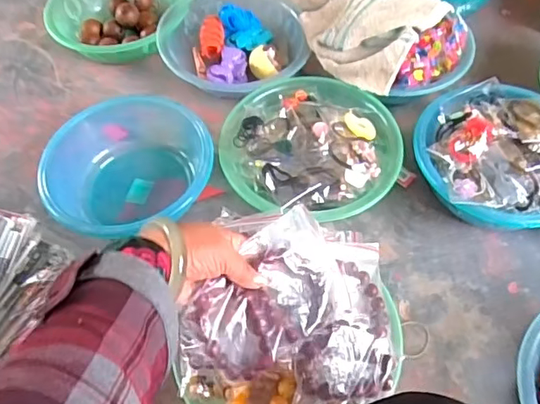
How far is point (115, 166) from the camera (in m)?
0.688
